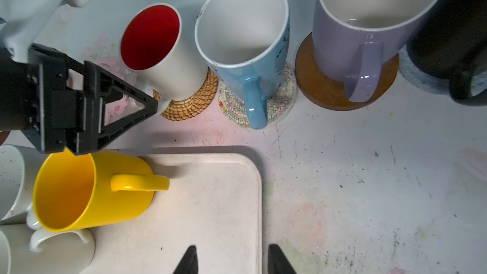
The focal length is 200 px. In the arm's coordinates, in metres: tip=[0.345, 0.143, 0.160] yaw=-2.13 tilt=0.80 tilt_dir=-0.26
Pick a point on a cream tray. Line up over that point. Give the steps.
Cream tray: at (218, 216)
Going straight down, the gripper lands at: (266, 224)
Gap right in the image ≈ -0.059 m
Gap up in the image ≈ 0.006 m
Image right, in the arm's axes = (cos(yaw), sin(yaw)) = (cos(-2.13), sin(-2.13)) = (-0.531, -0.848)
Image up, in the arm's axes = (-sin(yaw), cos(yaw)) = (0.848, -0.531)
Move = gap right × image right + gap up × image up = -0.059 × (-0.531, -0.848) + 0.006 × (0.848, -0.531) = (0.036, 0.047) m
Target = tip + move = (0.345, 0.143) + (0.036, 0.047) = (0.381, 0.190) m
Length of the move = √(0.036² + 0.047²) = 0.059 m
Lined up before moving (within 0.02 m)? 0.059 ≥ 0.02, so no
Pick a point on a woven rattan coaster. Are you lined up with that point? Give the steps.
Woven rattan coaster: at (193, 99)
Going straight down, the gripper lands at: (266, 224)
Gap right in the image ≈ -0.098 m
Gap up in the image ≈ 0.157 m
Image right, in the arm's axes = (cos(yaw), sin(yaw)) = (cos(-2.13), sin(-2.13)) = (-0.531, -0.848)
Image up, in the arm's axes = (-sin(yaw), cos(yaw)) = (0.848, -0.531)
Move = gap right × image right + gap up × image up = -0.098 × (-0.531, -0.848) + 0.157 × (0.848, -0.531) = (0.185, 0.000) m
Target = tip + move = (0.345, 0.143) + (0.185, 0.000) = (0.530, 0.143) m
Length of the move = √(0.185² + 0.000²) = 0.185 m
Lined up (within 0.02 m)? 0.185 ≥ 0.02, so no
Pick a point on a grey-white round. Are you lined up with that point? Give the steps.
Grey-white round: at (415, 77)
Going straight down, the gripper lands at: (266, 224)
Gap right in the image ≈ 0.168 m
Gap up in the image ≈ 0.144 m
Image right, in the arm's axes = (cos(yaw), sin(yaw)) = (cos(-2.13), sin(-2.13)) = (-0.531, -0.848)
Image up, in the arm's axes = (-sin(yaw), cos(yaw)) = (0.848, -0.531)
Move = gap right × image right + gap up × image up = 0.168 × (-0.531, -0.848) + 0.144 × (0.848, -0.531) = (0.033, -0.219) m
Target = tip + move = (0.345, 0.143) + (0.033, -0.219) = (0.378, -0.076) m
Length of the move = √(0.033² + (-0.219)²) = 0.221 m
Lined up (within 0.02 m)? 0.221 ≥ 0.02, so no
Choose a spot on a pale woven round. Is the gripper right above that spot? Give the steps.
Pale woven round: at (279, 99)
Going straight down, the gripper lands at: (266, 224)
Gap right in the image ≈ 0.024 m
Gap up in the image ≈ 0.139 m
Image right, in the arm's axes = (cos(yaw), sin(yaw)) = (cos(-2.13), sin(-2.13)) = (-0.531, -0.848)
Image up, in the arm's axes = (-sin(yaw), cos(yaw)) = (0.848, -0.531)
Move = gap right × image right + gap up × image up = 0.024 × (-0.531, -0.848) + 0.139 × (0.848, -0.531) = (0.105, -0.094) m
Target = tip + move = (0.345, 0.143) + (0.105, -0.094) = (0.450, 0.049) m
Length of the move = √(0.105² + (-0.094)²) = 0.141 m
Lined up (within 0.02 m)? 0.141 ≥ 0.02, so no
